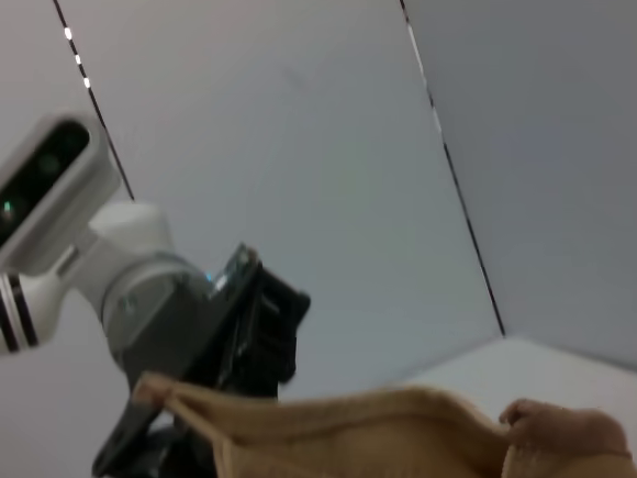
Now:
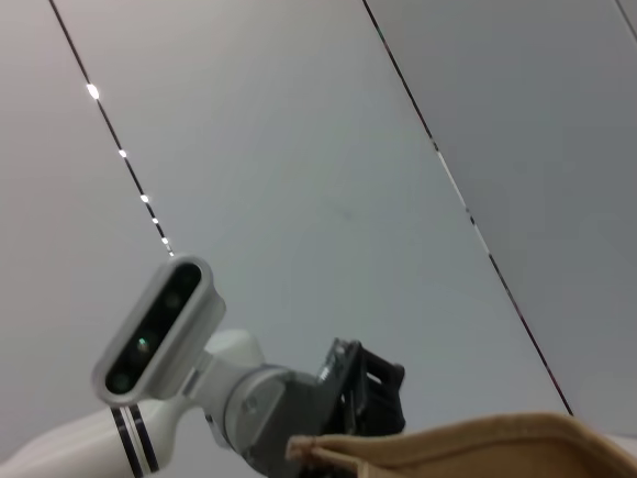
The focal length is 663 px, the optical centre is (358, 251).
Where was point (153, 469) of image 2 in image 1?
[31, 344]
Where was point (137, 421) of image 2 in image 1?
[16, 290]
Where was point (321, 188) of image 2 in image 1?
[273, 46]
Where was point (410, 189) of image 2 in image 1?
[371, 63]
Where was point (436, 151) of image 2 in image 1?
[406, 22]
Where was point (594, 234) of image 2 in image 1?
[559, 142]
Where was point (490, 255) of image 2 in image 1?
[444, 144]
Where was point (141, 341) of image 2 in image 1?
[6, 205]
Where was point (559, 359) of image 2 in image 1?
[497, 265]
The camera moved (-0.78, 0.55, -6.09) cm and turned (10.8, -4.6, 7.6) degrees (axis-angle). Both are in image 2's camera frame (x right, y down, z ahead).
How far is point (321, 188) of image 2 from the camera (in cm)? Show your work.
In image 1: (273, 46)
Lens distortion: small
Without the rotation = (273, 46) rotated by (-10.8, 4.6, -7.6) degrees = (312, 186)
Parallax in x = 312 - 321 = -9 px, too small to triangulate
Estimated depth ~ 92.9 cm
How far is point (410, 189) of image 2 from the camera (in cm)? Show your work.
In image 1: (371, 63)
Lens distortion: small
Without the rotation = (371, 63) rotated by (-10.8, 4.6, -7.6) degrees = (407, 188)
Parallax in x = 407 - 410 = -3 px, too small to triangulate
Estimated depth ~ 96.2 cm
